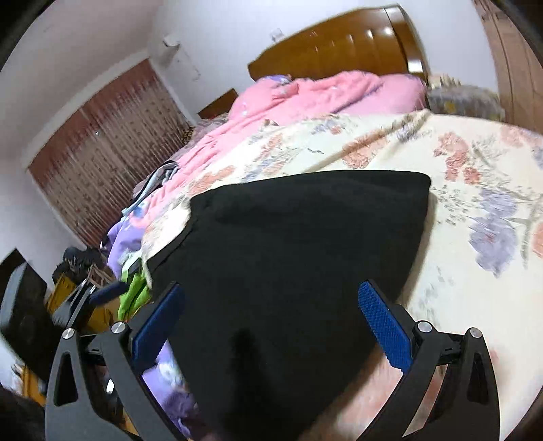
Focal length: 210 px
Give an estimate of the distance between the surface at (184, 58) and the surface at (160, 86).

1146 millimetres

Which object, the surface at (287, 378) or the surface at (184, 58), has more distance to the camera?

The surface at (184, 58)

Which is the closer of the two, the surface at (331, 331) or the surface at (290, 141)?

The surface at (331, 331)

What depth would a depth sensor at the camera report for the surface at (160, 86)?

3149 millimetres

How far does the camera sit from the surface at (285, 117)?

887 millimetres

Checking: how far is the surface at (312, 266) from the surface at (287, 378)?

84 millimetres

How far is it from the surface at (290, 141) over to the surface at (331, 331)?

479 millimetres

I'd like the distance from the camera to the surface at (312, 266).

156 millimetres

